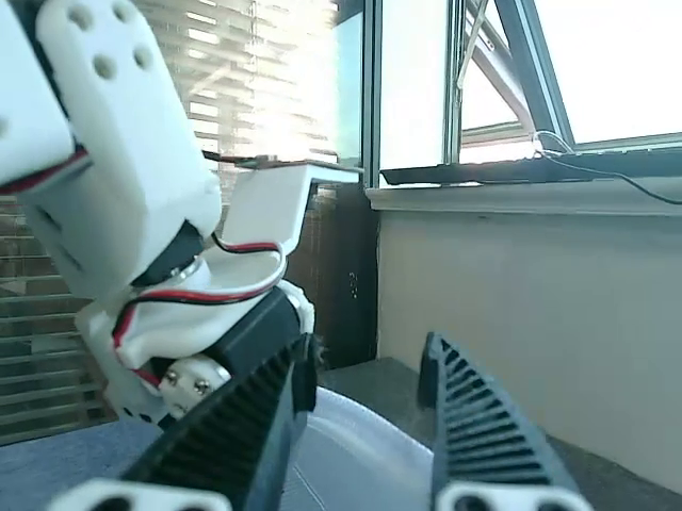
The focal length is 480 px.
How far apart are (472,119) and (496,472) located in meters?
0.70

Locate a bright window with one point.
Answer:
(597, 64)

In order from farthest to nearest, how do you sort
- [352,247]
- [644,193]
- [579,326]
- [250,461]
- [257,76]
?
[352,247]
[257,76]
[579,326]
[644,193]
[250,461]

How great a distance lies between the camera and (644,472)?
0.44 meters

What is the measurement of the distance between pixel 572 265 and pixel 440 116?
33.0 centimetres

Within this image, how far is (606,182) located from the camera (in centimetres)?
40.9

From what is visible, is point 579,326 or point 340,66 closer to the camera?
point 579,326

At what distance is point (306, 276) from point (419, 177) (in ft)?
0.69

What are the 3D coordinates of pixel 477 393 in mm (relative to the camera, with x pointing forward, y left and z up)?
(101, -26, -29)

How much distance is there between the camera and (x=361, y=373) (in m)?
0.70

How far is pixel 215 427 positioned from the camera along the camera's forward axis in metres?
0.09

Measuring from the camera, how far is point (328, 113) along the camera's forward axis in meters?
0.66

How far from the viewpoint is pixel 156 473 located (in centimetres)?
7.8

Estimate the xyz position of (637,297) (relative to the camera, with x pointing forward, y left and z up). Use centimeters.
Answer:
(42.7, -25.1, -3.7)

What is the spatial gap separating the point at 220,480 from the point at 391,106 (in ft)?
2.14

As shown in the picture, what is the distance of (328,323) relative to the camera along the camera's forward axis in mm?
705

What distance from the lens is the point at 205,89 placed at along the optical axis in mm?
591

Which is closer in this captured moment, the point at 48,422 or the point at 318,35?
the point at 48,422
